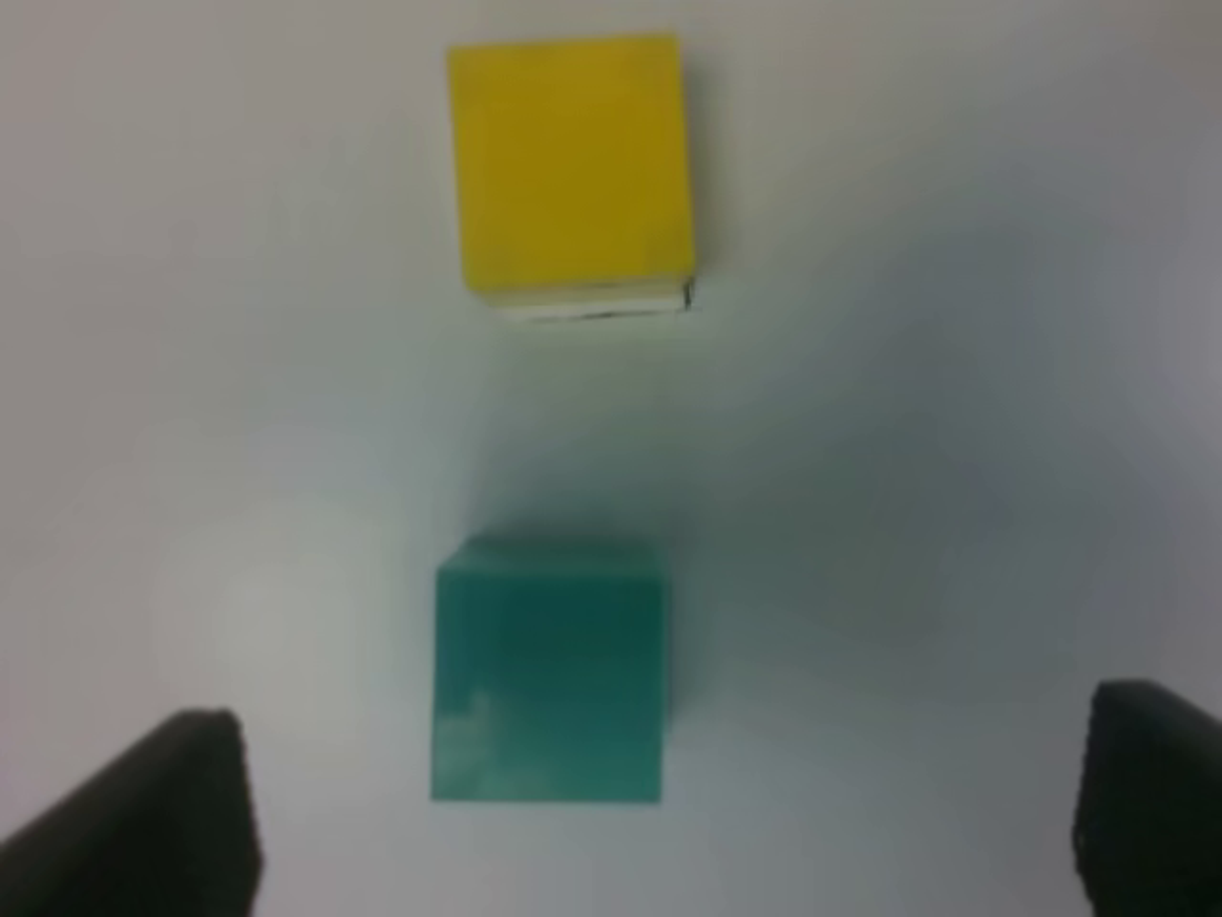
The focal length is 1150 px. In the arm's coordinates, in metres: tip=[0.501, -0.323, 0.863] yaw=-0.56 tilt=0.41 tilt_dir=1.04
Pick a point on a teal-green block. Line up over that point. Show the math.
Teal-green block: at (547, 667)
Where the gripper would land: (639, 654)
Offset right in the picture ~ -0.016 m
Offset up in the picture ~ -0.002 m
Picture right, in the arm's axes = (cos(yaw), sin(yaw)) = (cos(-0.56), sin(-0.56)) = (0.847, -0.531)
Picture up, in the arm's axes = (-sin(yaw), cos(yaw)) = (0.531, 0.847)
Move = offset right * picture right + offset up * picture up = -0.016 * (0.847, -0.531) + (-0.002) * (0.531, 0.847) = (-0.015, 0.007) m
Target = tip + move = (0.501, -0.323) + (-0.015, 0.007) = (0.486, -0.316) m
Distance to move = sqrt((-0.015)**2 + 0.007**2) = 0.017 m
Already lined up (within 0.02 m)? 0.017 < 0.02, so yes
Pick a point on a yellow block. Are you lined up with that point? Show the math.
Yellow block: at (569, 169)
Where the gripper would land: (639, 654)
Offset right in the picture ~ -0.011 m
Offset up in the picture ~ 0.082 m
Picture right, in the arm's axes = (cos(yaw), sin(yaw)) = (cos(-0.56), sin(-0.56)) = (0.847, -0.531)
Picture up, in the arm's axes = (-sin(yaw), cos(yaw)) = (0.531, 0.847)
Move = offset right * picture right + offset up * picture up = -0.011 * (0.847, -0.531) + 0.082 * (0.531, 0.847) = (0.034, 0.075) m
Target = tip + move = (0.501, -0.323) + (0.034, 0.075) = (0.535, -0.248) m
Distance to move = sqrt(0.034**2 + 0.075**2) = 0.082 m
Lined up (within 0.02 m)? 0.082 >= 0.02, so no
